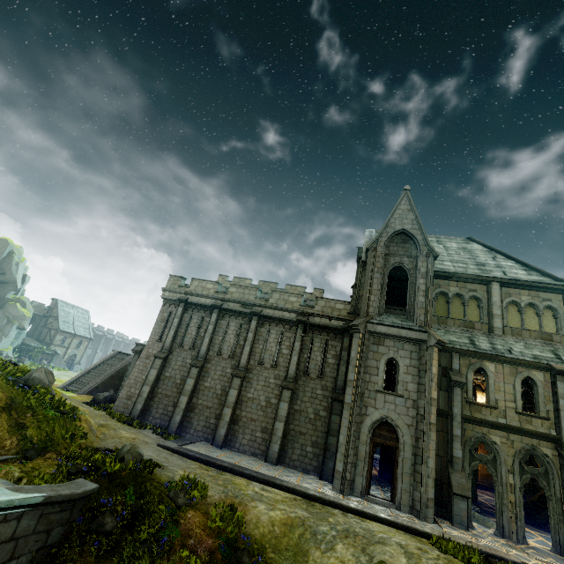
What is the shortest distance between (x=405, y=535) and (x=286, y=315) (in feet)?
42.2

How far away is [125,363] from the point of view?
33.3 metres

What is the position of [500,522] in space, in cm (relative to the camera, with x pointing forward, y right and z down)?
(1335, 1037, 1137)

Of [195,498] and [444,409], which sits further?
[444,409]

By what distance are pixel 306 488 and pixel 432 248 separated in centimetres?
1537

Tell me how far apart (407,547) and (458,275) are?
15851 mm

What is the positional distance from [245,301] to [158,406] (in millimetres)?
9317

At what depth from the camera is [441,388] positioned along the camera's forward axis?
15922 millimetres

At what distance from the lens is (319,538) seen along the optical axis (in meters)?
9.57

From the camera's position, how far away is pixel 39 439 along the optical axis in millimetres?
10172

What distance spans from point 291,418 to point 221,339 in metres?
7.31

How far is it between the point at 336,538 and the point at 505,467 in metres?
10.3

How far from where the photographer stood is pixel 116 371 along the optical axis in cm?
3212

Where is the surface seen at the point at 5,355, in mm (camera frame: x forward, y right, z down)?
(42344, -41484, 11049)

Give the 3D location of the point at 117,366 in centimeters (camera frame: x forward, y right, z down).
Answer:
(3259, -1900, 973)

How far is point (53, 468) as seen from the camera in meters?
9.23

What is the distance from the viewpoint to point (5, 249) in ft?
157

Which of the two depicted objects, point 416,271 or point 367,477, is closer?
point 367,477

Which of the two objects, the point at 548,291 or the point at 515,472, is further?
the point at 548,291

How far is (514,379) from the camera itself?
1548 centimetres

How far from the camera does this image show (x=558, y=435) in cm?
1398

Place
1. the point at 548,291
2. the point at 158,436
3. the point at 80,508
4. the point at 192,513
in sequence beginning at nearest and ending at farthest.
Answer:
the point at 80,508 < the point at 192,513 < the point at 158,436 < the point at 548,291

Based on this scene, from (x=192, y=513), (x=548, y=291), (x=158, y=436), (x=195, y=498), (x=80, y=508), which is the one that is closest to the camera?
(x=80, y=508)
